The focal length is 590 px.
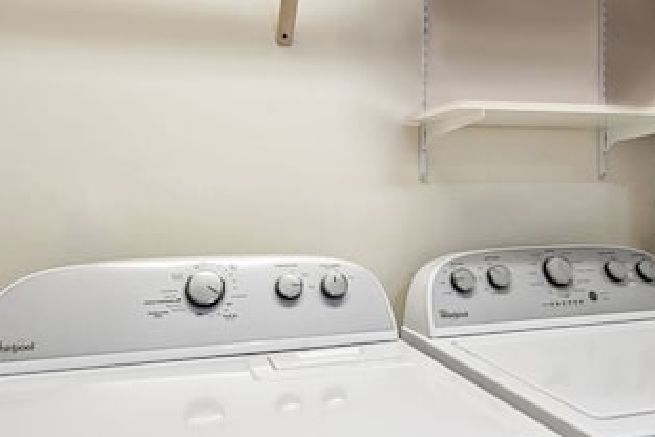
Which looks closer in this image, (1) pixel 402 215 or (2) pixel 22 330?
(2) pixel 22 330

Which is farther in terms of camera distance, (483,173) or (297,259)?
(483,173)

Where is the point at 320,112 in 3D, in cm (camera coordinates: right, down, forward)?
(-1, -24, 133)

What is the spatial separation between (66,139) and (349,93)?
601 mm

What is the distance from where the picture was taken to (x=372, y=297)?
3.88ft

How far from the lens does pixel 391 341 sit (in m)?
1.16

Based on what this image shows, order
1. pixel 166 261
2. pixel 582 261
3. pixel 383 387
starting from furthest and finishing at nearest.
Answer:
pixel 582 261 > pixel 166 261 > pixel 383 387

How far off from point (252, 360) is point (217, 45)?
66cm

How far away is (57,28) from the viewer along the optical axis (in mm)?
1207

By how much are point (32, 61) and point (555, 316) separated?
47.4 inches

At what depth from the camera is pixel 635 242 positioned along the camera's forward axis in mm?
1543

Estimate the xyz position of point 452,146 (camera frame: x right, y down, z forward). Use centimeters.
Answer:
(31, -18, 142)

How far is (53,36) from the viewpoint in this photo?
1.21m

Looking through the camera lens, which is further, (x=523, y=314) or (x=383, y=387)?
(x=523, y=314)

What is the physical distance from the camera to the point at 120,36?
1233 mm

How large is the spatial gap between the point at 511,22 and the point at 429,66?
26 centimetres

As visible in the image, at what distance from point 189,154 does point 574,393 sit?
0.87m

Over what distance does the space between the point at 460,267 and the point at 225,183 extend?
1.77 feet

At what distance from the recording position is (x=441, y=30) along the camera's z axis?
1.40 metres

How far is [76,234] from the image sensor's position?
4.04 feet

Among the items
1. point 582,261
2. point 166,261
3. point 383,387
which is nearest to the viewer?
point 383,387

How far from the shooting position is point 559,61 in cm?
148

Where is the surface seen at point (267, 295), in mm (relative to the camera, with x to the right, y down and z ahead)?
(-110, 143, 1141)
